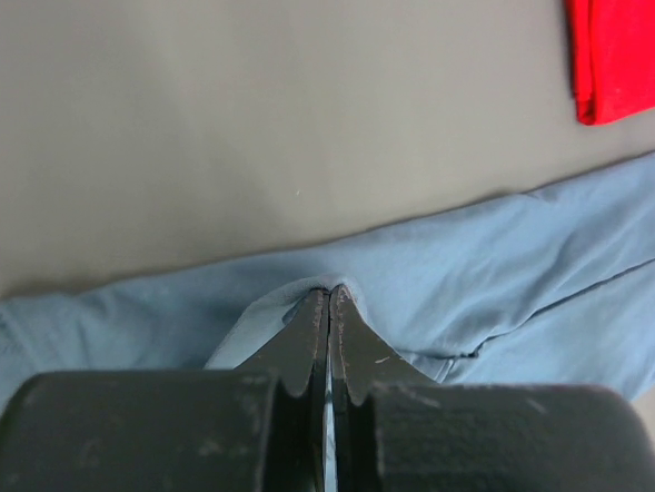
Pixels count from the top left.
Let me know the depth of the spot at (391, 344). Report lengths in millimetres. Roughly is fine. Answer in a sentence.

Its depth is about 279 mm.

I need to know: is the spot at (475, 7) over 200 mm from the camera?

Yes

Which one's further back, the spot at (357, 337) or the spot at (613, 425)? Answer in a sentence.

That would be the spot at (357, 337).

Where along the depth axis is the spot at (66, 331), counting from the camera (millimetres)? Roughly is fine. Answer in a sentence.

The spot at (66, 331) sits about 183 mm away.

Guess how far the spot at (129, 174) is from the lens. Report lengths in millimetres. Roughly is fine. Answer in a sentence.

It's about 199 mm away.

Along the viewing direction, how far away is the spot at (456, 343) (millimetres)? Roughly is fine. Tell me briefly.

Maybe 300 mm.

